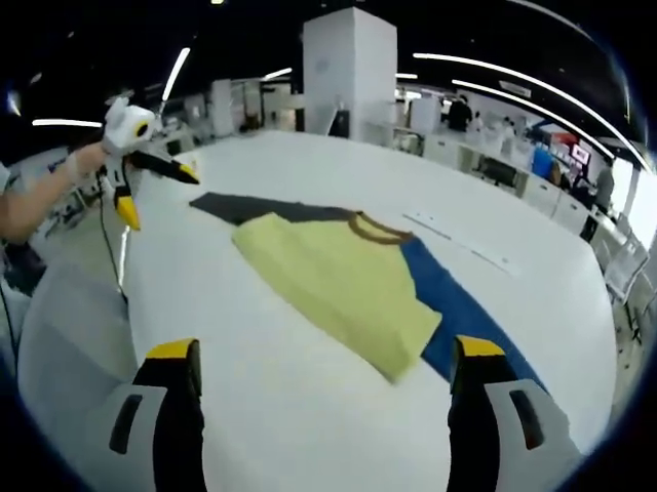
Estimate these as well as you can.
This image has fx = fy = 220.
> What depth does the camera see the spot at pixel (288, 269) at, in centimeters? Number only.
33.1
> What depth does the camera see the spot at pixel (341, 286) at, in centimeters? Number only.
30.3
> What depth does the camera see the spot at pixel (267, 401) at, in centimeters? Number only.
17.7
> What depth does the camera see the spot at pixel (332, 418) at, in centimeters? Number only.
16.4
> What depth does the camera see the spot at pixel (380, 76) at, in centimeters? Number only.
229.7
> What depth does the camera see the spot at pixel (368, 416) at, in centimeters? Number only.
16.4
